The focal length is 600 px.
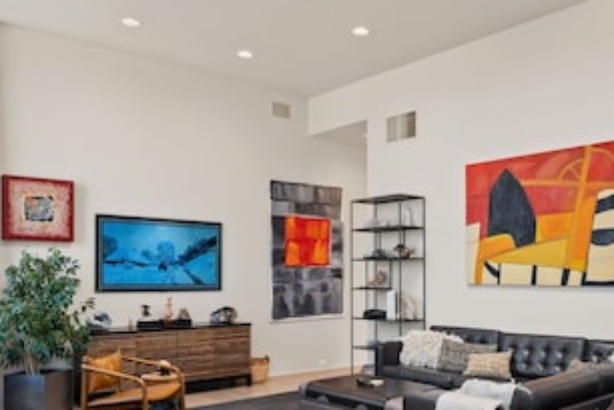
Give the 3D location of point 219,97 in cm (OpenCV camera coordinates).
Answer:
(-106, -133, 816)

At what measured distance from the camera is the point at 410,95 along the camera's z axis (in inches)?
282

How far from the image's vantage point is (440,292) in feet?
21.4

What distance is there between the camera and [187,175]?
784cm

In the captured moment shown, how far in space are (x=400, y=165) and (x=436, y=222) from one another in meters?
0.92

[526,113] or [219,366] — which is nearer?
[526,113]

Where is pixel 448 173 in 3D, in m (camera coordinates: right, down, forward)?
(1.59, -0.33, 6.57)

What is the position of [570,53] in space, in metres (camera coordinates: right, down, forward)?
(2.46, -1.39, 5.44)

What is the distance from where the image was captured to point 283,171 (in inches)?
338

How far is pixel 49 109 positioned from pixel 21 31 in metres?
0.80

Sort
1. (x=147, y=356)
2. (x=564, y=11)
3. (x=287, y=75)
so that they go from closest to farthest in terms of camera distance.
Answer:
(x=564, y=11) → (x=147, y=356) → (x=287, y=75)

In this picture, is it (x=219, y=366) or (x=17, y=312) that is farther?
(x=219, y=366)

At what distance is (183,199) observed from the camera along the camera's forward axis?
25.5ft

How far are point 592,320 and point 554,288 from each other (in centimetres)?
48

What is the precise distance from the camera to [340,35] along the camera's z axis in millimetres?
6489

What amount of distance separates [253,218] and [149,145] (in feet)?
5.20

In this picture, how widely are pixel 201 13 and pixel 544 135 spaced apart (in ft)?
11.4

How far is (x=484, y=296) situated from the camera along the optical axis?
19.7ft

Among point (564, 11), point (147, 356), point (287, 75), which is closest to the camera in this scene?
point (564, 11)

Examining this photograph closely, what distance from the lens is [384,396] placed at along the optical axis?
458 cm

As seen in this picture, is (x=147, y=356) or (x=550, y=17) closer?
(x=550, y=17)

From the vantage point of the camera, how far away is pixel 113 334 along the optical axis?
21.8 feet

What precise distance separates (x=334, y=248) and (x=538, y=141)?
393 cm
